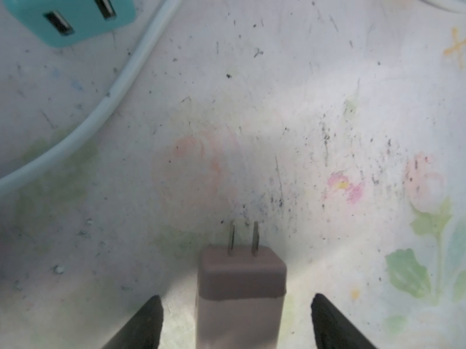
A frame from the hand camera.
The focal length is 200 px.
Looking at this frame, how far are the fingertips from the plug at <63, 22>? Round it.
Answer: 12 centimeters.
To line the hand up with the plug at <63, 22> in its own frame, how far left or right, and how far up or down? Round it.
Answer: 6 centimeters left, 11 centimeters up.
